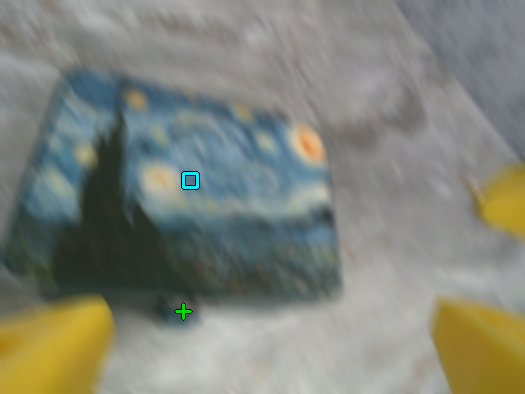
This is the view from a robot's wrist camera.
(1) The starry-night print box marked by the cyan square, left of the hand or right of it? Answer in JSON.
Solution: {"answer": "left"}
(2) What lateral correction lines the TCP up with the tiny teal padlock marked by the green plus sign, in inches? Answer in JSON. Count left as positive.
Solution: {"left_in": 2.0}
